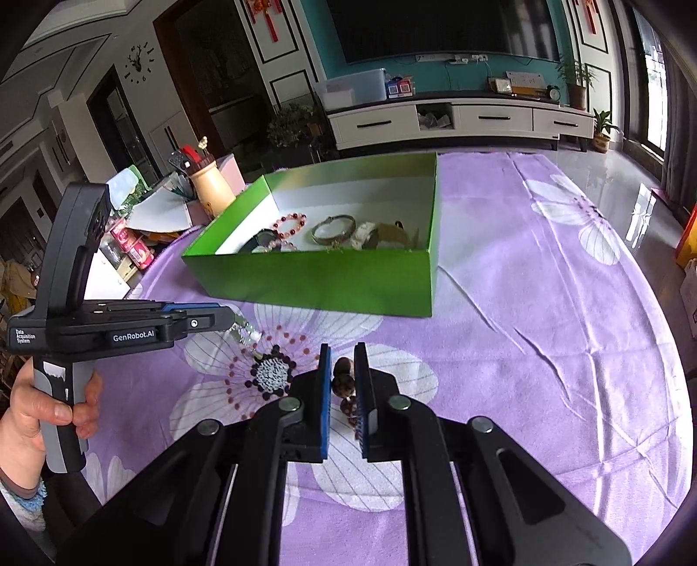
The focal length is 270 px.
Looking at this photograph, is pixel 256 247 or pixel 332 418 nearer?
pixel 332 418

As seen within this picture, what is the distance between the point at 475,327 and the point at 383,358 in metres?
0.08

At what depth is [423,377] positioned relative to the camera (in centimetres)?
18.7

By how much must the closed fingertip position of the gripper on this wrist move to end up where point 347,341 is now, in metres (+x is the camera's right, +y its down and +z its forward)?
(0.002, 0.013, 0.099)

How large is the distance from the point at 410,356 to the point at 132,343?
0.636ft

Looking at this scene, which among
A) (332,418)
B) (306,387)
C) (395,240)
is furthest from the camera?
(395,240)

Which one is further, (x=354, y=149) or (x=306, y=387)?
(x=354, y=149)

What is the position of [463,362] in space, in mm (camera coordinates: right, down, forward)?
(91, 60, 185)

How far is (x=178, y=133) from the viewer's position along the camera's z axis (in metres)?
2.07

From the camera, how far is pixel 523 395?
0.15 m

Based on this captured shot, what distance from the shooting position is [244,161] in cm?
277.0

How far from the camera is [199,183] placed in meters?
0.43

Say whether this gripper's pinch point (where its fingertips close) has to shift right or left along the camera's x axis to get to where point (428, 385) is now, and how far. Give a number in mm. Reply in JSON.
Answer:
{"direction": "right", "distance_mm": 60}

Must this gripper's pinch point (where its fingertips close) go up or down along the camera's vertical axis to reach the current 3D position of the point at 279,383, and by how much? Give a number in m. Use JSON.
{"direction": "down", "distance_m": 0.049}

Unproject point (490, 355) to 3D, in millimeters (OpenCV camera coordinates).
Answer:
(113, 56, 181)

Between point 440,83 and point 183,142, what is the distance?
249.2cm

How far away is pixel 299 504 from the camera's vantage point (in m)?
0.14

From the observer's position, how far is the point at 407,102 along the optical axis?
142.2cm

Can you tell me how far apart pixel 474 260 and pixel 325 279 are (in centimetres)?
15.5

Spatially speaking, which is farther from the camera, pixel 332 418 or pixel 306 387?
pixel 332 418

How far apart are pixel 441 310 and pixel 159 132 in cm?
326.4

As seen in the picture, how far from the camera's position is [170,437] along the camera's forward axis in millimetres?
189

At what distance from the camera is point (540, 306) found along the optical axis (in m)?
0.19

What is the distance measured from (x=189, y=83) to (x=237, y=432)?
10.184ft

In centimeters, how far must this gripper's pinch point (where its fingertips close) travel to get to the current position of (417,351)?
9.6

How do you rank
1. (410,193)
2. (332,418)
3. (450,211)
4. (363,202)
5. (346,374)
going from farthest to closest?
(363,202), (410,193), (450,211), (332,418), (346,374)

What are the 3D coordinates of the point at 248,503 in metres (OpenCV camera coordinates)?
(-0.020, 0.046, 0.039)
